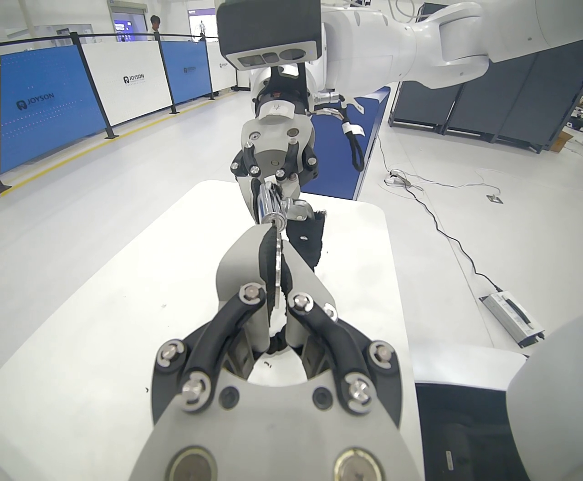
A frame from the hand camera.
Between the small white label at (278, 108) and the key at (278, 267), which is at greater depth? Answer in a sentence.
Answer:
The small white label is the farther one.
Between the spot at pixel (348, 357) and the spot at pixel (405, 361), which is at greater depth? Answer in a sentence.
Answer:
The spot at pixel (405, 361) is the farther one.
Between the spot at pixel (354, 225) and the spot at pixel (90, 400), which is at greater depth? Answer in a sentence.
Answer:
The spot at pixel (354, 225) is the farther one.
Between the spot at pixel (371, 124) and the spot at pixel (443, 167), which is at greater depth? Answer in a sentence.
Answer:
The spot at pixel (443, 167) is the farther one.
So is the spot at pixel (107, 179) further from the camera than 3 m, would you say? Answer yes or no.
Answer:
no
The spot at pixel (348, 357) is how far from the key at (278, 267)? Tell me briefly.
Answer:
0.052 m
